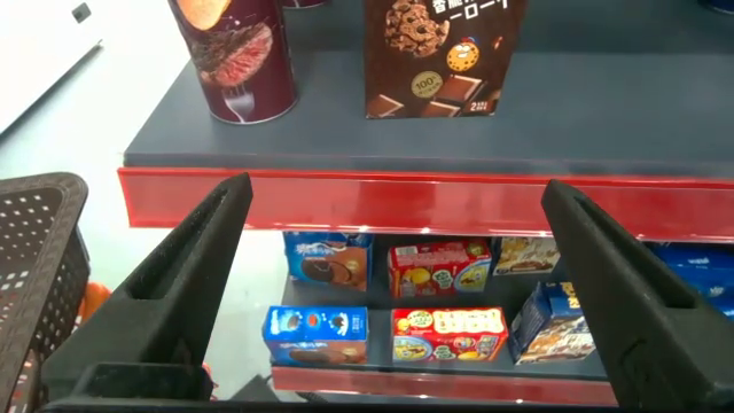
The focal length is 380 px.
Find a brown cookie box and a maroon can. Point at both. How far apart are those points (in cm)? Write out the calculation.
Brown cookie box: at (439, 41), depth ≈ 21.3 cm
Maroon can: at (233, 29), depth ≈ 20.2 cm
Gap across the image ≈ 11.4 cm
Depth gap = 21.3 - 20.2 = 1.1 cm
Straight-line distance = √(gap across the image² + depth gap²) = √(11.4² + 1.1²) = 11.5 cm
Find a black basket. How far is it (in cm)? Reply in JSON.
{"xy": [44, 259], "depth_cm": 25.8}
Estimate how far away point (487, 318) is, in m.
0.500
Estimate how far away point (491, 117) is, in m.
0.251
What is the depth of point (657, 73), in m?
0.284
